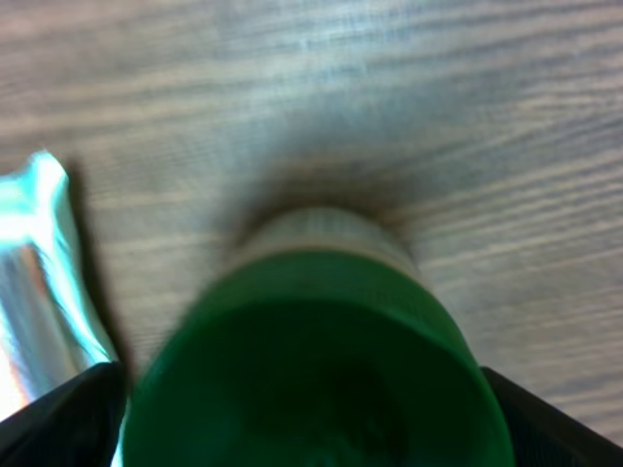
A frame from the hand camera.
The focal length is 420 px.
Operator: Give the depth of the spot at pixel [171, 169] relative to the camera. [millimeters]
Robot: 144
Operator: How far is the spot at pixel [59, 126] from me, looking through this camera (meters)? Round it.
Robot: 0.14
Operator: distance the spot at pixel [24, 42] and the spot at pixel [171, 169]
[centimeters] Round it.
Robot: 7
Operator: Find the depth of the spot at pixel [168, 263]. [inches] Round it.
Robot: 6
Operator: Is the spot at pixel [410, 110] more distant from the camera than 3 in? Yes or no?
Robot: yes
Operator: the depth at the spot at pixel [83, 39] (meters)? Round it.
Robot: 0.14
